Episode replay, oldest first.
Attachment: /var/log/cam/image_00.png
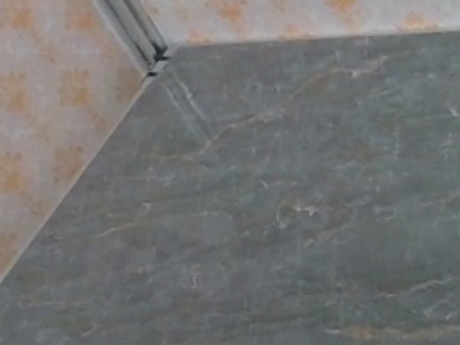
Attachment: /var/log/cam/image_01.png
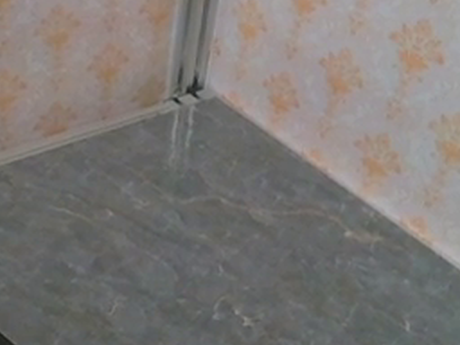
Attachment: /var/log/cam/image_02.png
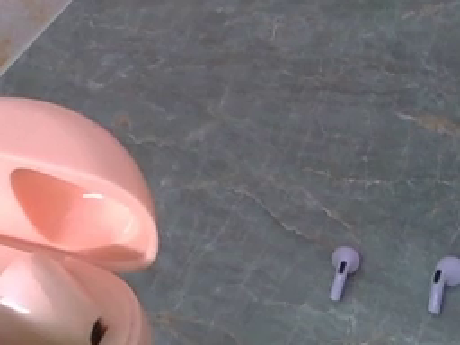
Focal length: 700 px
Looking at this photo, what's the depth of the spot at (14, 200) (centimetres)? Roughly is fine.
10
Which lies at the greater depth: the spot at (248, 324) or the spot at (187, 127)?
spot at (187, 127)
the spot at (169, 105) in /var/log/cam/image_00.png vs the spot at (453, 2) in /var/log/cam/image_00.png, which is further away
spot at (169, 105) in /var/log/cam/image_00.png
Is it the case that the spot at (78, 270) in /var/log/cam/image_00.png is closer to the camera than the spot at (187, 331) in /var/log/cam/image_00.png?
No.
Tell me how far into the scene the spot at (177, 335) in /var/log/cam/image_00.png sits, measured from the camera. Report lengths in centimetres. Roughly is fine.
55
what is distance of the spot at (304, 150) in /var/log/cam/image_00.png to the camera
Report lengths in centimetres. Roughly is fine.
64
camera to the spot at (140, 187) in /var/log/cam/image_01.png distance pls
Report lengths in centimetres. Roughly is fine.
71
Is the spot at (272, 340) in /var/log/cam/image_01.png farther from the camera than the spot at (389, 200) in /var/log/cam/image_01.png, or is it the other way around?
spot at (389, 200) in /var/log/cam/image_01.png
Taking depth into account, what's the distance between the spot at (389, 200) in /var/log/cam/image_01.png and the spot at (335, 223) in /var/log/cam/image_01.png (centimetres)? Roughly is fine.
8
